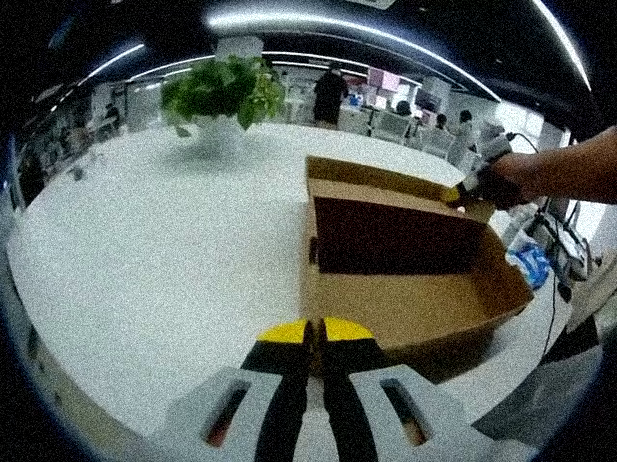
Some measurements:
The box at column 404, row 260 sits 0.254 m from the camera.
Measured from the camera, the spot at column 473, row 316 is 0.195 m away.
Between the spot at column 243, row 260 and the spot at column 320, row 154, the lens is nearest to the spot at column 243, row 260.
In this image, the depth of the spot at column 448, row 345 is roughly 0.119 m.
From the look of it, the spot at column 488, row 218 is 0.249 m from the camera.
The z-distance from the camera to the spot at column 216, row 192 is 0.362 m.
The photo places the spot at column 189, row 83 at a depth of 0.314 m.
